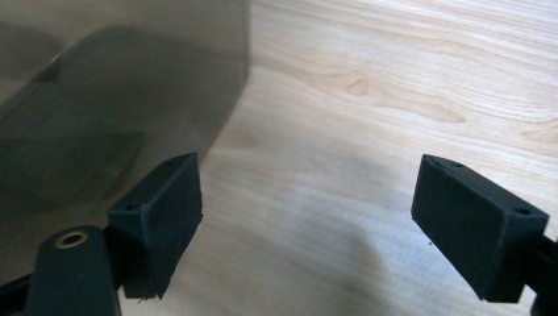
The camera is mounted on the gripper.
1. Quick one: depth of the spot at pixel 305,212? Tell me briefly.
I'd estimate 0.129 metres.
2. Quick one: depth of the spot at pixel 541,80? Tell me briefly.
I'd estimate 0.166 metres.
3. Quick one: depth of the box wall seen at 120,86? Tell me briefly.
I'd estimate 0.170 metres.
